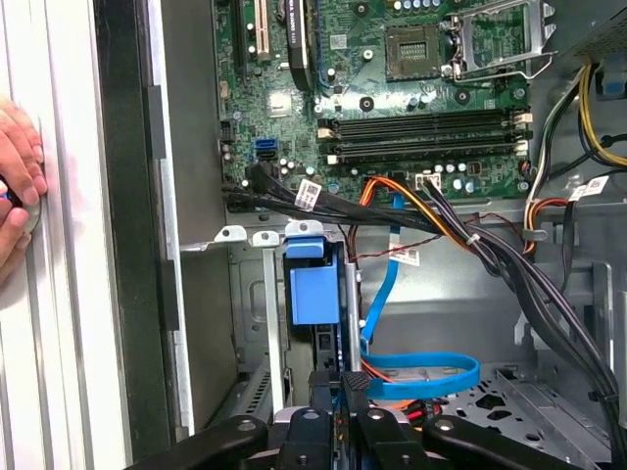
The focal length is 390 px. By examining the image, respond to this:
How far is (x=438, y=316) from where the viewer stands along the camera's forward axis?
33.4 cm

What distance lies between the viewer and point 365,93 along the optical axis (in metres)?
0.312

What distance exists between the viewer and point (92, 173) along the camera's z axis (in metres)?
0.351

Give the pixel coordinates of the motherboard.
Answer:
[392,88]

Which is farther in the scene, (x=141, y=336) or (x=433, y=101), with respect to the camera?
(x=433, y=101)

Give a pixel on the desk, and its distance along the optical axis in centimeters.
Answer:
[70, 293], 35.8 centimeters

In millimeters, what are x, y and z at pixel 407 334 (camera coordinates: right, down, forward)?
(83, 82, 337)

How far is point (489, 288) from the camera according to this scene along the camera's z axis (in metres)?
0.329

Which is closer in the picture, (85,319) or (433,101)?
(433,101)

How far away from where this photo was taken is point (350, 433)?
122 mm

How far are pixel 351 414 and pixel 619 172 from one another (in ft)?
1.018

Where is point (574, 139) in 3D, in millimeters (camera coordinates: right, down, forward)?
(211, -80, 308)

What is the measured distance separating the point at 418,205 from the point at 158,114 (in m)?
0.171

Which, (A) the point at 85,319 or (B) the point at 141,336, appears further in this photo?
(A) the point at 85,319

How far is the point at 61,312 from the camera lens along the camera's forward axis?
360 millimetres

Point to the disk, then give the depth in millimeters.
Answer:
(315,293), 179 millimeters

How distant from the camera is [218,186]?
306 millimetres

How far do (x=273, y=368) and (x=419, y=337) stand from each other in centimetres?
18.8

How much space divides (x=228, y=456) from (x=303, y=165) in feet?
0.812

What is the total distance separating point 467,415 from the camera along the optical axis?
26.7 cm
